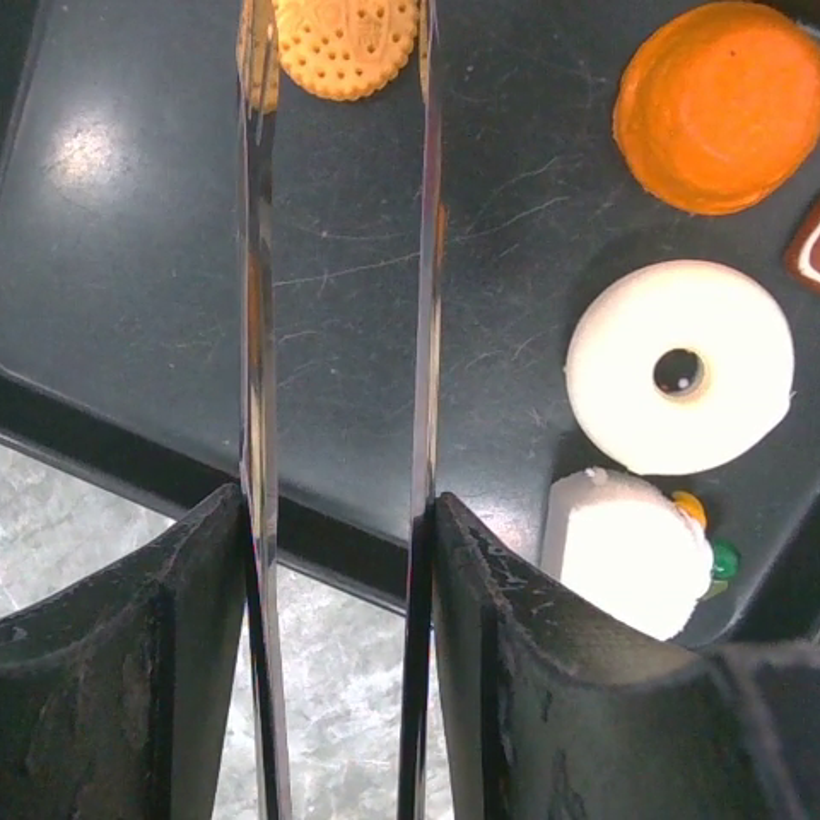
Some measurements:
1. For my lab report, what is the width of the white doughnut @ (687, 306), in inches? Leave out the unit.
2.7
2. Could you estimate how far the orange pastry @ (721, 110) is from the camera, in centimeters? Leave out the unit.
21.1
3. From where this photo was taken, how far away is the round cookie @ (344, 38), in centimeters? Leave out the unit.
22.8
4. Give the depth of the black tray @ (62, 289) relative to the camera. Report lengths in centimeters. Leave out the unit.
26.9
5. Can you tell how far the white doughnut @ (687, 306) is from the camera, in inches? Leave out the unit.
8.8
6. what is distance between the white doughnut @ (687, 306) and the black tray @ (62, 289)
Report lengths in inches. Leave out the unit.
8.4
